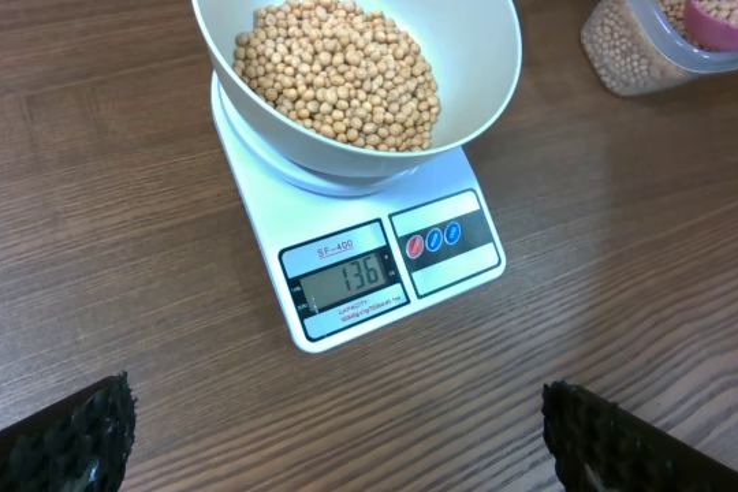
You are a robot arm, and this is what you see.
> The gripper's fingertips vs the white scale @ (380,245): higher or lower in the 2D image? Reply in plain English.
In the 2D image, the gripper's fingertips appear lower than the white scale @ (380,245).
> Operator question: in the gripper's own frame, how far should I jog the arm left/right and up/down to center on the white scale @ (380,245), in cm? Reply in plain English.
The gripper should go 1.9 cm to the right and 4.6 cm down.
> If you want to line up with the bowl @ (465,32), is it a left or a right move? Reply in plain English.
Right, as far as I can tell.
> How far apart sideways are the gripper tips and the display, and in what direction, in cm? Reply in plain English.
Probably 0.4 cm to the right.
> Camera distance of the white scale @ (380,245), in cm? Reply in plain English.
27.1 cm or so.
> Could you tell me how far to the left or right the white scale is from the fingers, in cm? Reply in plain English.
Just about 1.9 cm to the right.
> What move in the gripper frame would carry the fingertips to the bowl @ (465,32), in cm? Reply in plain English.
The hand-frame displacement from the fingertips to the bowl @ (465,32) is 6.9 cm to the right, 7.2 cm up and 22.2 cm forward.
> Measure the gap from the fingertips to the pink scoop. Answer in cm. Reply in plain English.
The gap is 39.5 cm.
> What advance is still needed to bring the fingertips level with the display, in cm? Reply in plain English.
15.9 cm.
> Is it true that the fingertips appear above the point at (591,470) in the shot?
Yes.
